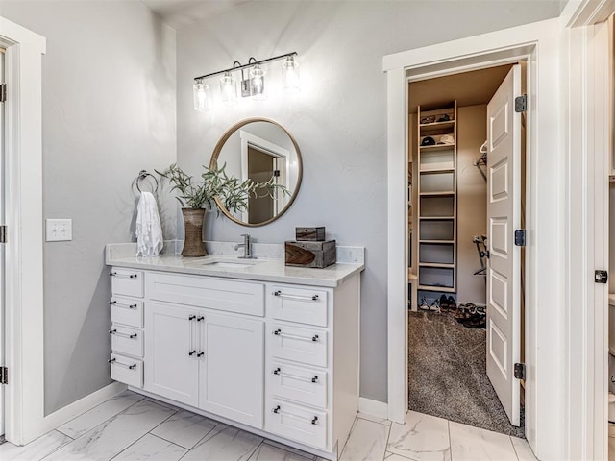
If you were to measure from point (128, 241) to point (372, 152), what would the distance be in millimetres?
1725

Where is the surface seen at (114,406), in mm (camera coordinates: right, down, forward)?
(-1182, 1082, 1908)

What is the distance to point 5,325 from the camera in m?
1.60

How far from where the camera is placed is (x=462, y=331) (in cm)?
314

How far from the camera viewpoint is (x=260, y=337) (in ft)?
4.95

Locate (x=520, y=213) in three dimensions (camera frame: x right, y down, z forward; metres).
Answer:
(1.12, -0.09, 1.64)

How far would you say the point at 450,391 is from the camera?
81.2 inches

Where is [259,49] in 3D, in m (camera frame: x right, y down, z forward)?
(-0.33, -1.25, 2.14)

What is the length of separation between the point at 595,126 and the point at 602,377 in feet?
3.50

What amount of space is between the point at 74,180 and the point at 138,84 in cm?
84

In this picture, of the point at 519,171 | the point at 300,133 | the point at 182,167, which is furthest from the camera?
the point at 182,167

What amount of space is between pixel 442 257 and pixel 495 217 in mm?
2239

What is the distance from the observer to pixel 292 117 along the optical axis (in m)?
2.05

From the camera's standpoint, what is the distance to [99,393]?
194 cm

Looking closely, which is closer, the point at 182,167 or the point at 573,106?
the point at 573,106

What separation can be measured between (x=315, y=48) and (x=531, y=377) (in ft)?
7.25

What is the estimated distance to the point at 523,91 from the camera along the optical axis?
1.63 m

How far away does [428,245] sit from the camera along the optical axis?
418cm

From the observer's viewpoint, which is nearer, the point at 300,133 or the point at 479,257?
the point at 300,133

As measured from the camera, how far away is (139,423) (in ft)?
5.74

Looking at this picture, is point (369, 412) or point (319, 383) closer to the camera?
point (319, 383)

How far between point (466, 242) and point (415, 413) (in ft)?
8.64

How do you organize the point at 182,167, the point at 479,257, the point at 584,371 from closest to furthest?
the point at 584,371 → the point at 182,167 → the point at 479,257
